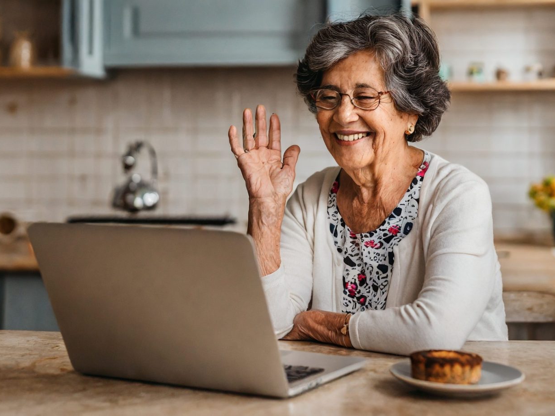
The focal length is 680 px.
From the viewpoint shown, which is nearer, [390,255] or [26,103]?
[390,255]

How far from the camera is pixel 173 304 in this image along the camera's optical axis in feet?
2.81

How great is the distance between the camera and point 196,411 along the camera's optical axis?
0.81 metres

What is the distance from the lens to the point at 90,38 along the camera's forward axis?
111 inches

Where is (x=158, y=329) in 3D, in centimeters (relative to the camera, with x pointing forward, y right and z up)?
(89, -16, -16)

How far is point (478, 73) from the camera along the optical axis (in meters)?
2.82

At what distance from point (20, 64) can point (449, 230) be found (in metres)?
2.32

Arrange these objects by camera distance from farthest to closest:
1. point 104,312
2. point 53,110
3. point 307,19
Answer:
point 53,110 > point 307,19 > point 104,312

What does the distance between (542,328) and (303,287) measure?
992 mm

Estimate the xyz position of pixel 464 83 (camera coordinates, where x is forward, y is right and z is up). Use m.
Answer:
(2.76, 0.76, 0.51)

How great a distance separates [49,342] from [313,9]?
1910 mm

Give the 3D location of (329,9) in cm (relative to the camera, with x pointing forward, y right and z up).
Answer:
(263, 20, 77)

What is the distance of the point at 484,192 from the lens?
1.41 m

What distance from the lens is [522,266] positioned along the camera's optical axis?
2370 millimetres

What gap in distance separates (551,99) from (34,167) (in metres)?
2.42

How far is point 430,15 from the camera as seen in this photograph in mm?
3053

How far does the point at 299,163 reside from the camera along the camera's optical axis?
3096mm

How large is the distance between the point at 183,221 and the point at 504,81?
1.47m

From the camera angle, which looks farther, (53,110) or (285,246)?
(53,110)

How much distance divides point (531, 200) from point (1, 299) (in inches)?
89.1

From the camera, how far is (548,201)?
2747 mm

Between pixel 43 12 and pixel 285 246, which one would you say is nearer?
pixel 285 246

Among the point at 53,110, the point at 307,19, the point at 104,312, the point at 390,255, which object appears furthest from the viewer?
the point at 53,110
